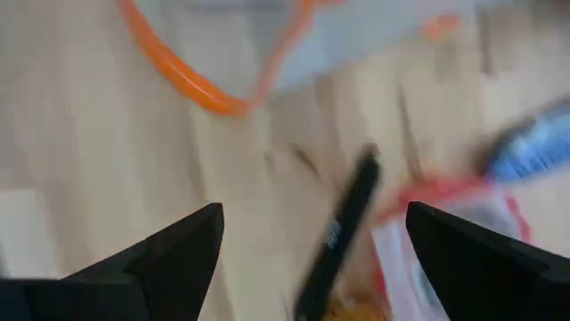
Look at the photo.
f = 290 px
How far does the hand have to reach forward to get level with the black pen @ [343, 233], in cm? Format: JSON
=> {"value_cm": 9.0}
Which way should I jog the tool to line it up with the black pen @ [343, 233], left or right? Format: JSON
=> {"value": "right"}
